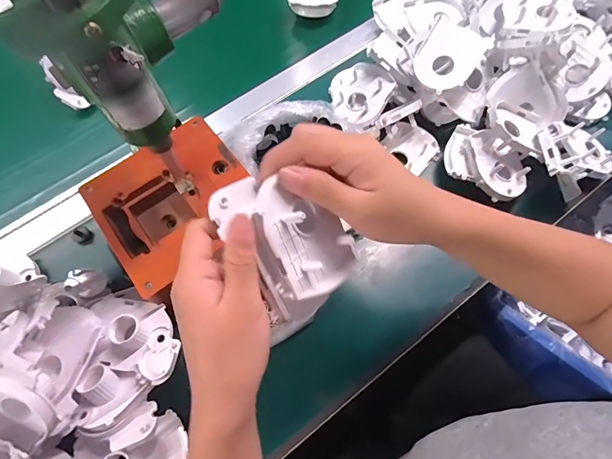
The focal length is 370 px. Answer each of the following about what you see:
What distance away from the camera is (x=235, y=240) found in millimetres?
213

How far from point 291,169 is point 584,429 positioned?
0.254m

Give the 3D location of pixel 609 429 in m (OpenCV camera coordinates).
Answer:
(0.193, 0.127, 0.225)

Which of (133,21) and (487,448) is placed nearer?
(133,21)

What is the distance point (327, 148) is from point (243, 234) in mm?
72

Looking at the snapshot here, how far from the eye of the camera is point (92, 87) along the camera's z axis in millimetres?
232

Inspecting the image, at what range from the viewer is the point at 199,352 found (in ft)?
0.673

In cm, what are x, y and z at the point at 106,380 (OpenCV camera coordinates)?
(-17.7, 13.5, 32.7)

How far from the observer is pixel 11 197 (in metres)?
1.699

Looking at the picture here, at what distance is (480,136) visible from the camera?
0.417 metres

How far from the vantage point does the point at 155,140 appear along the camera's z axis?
0.956 ft

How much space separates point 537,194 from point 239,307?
38.3 cm

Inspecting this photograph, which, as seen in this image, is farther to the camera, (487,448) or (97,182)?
(97,182)

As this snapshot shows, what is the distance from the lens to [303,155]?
0.739ft

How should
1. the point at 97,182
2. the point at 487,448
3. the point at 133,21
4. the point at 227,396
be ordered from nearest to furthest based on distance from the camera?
the point at 227,396
the point at 133,21
the point at 487,448
the point at 97,182

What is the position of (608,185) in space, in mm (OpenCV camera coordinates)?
(592, -85, 711)

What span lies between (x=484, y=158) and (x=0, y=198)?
199.3cm

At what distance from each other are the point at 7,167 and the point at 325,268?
1.947m

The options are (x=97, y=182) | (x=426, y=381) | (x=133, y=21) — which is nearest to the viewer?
(x=133, y=21)

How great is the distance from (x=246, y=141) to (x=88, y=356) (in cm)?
27.3

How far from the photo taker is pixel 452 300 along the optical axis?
389 millimetres

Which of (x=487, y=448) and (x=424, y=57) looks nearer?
(x=487, y=448)

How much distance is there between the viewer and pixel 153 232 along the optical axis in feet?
1.300
